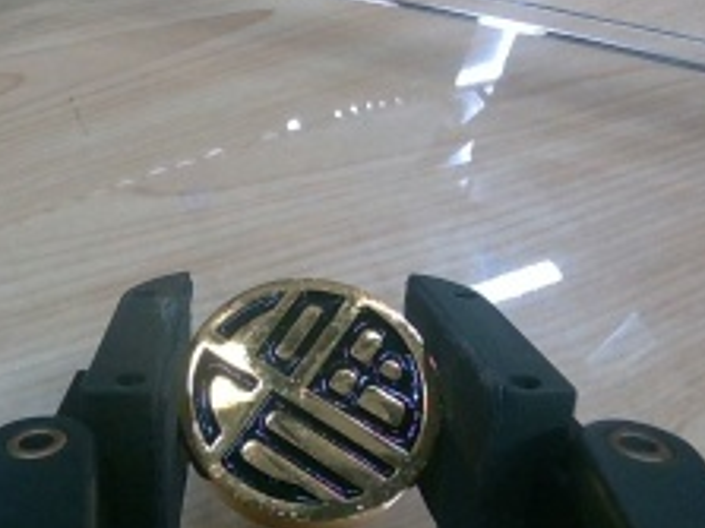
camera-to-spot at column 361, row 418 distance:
85 mm
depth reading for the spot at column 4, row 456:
64 mm
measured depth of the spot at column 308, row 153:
171 mm
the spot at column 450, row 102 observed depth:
187 mm
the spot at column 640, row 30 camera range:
214 mm
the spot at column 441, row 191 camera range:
169 mm
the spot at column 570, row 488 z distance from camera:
75 mm
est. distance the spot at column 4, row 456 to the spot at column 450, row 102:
150 mm
